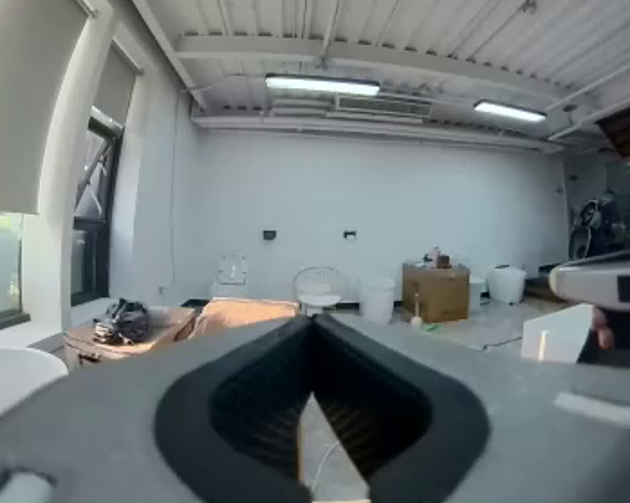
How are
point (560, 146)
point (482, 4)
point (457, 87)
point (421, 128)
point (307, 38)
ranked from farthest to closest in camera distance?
1. point (560, 146)
2. point (421, 128)
3. point (457, 87)
4. point (307, 38)
5. point (482, 4)

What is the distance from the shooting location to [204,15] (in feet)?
5.34

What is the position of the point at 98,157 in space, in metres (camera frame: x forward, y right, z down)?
(1.938, -1.940, -0.735)

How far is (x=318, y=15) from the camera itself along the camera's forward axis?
1686mm

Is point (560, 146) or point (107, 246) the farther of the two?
point (560, 146)

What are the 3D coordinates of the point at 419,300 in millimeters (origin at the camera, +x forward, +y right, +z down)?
(3293, 1270, 629)

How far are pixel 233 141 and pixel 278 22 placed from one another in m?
2.01

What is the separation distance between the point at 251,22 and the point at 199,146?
6.941ft

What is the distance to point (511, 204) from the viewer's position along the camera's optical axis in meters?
4.10

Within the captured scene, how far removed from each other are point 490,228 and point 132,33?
5263mm

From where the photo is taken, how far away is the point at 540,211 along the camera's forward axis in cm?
419.2

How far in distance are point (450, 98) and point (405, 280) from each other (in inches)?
101.48

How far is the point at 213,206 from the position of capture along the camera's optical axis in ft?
11.83

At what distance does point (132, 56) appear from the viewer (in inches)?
66.83

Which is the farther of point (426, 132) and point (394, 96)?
point (426, 132)

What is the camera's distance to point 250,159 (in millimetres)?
3608

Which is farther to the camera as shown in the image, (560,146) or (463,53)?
(560,146)

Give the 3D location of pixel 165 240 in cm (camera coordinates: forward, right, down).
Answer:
(279.5, -163.7, -6.5)

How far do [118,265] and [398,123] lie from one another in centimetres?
363.7

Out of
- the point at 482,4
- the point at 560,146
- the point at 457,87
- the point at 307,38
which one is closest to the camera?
the point at 482,4

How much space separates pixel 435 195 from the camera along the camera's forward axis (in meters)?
3.93

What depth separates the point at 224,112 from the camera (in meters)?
3.45

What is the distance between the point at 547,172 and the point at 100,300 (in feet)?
22.69
